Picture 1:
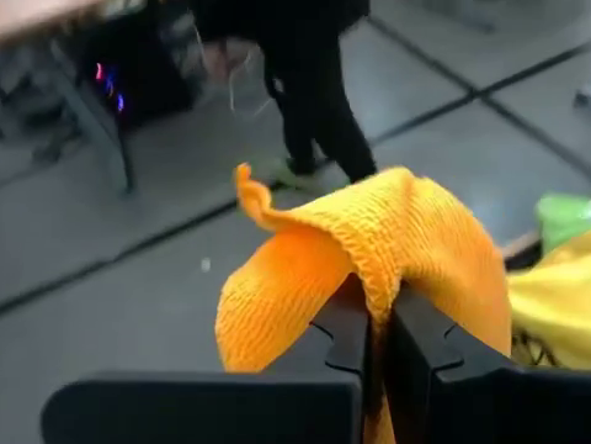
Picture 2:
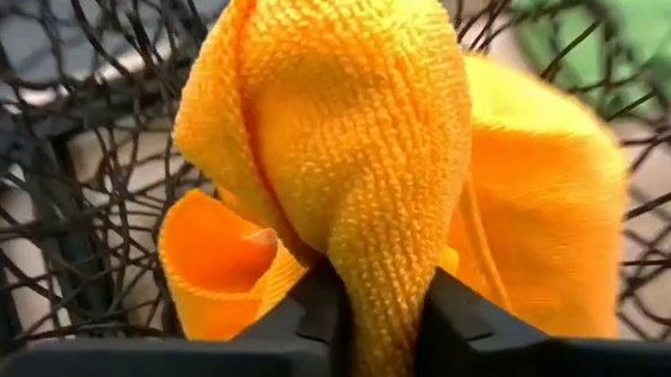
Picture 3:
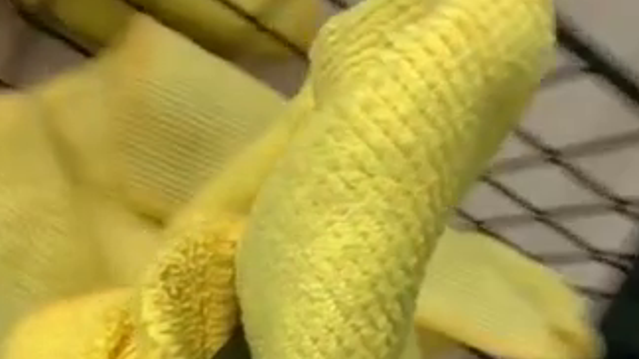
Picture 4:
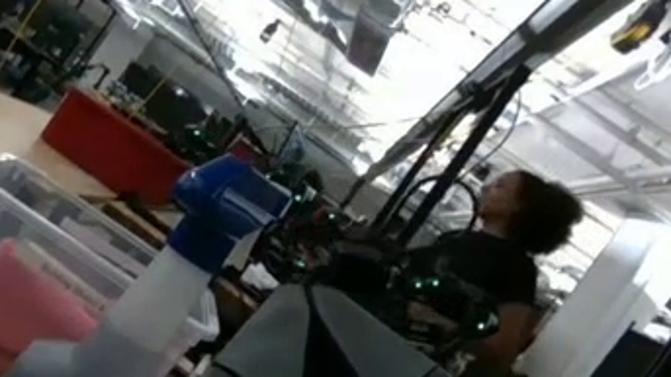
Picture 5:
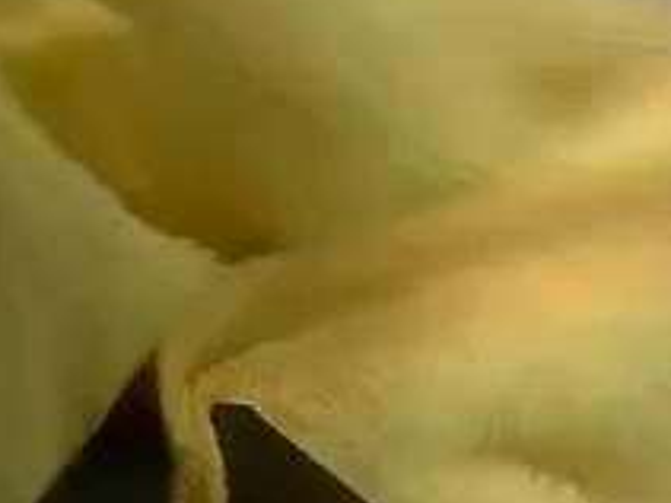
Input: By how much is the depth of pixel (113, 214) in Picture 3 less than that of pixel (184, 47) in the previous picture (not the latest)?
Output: 5.23 m.
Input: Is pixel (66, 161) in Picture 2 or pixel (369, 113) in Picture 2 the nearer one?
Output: Pixel (369, 113) in Picture 2.
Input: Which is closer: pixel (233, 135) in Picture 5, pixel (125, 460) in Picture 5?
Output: Pixel (125, 460) in Picture 5.
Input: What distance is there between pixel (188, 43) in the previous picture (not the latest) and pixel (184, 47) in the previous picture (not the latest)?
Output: 0.05 m.
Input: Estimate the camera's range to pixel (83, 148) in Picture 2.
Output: 0.24 m.
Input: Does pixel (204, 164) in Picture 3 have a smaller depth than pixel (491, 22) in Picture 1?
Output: Yep.
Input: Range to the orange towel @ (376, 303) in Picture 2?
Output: 0.08 m.
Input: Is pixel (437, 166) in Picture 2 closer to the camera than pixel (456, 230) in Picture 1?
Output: Yep.
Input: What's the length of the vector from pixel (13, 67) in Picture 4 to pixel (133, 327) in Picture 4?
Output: 5.58 m.
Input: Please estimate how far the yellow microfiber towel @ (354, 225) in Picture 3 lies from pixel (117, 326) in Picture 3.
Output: 0.06 m.
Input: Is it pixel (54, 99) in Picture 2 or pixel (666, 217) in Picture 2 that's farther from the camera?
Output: Pixel (666, 217) in Picture 2.
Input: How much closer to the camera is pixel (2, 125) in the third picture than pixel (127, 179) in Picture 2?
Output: 0.09 m.
